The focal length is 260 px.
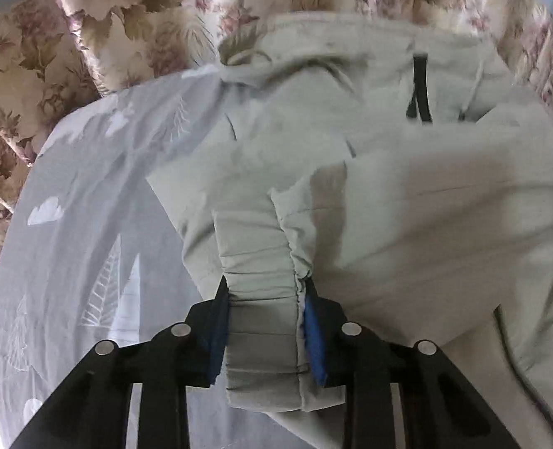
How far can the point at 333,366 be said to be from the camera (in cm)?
6.4

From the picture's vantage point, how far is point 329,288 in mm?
110

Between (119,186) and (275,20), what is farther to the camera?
(275,20)

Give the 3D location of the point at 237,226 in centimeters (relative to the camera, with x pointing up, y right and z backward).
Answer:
(-0.1, -1.8, -11.6)

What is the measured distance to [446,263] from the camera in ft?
0.360

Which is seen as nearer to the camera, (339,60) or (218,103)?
(339,60)

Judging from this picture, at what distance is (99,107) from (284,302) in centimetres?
38.8

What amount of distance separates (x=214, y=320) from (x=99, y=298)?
134 millimetres

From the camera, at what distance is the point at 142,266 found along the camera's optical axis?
16.5cm

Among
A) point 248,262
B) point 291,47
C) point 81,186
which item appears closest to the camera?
point 248,262

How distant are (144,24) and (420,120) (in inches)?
16.27

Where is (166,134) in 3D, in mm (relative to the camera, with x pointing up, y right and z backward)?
(92, -112, -233)

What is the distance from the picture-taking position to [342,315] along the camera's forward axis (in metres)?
0.084

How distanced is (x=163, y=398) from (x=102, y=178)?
0.238 meters

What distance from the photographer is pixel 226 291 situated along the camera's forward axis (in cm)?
10.4

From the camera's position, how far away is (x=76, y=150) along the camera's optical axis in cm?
24.4

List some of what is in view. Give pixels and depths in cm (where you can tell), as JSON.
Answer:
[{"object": "grey printed bedsheet", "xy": [97, 211], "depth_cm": 19.2}, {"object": "pale grey-green fabric jacket", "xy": [409, 203]}]

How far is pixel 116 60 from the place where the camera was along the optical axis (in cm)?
26.8
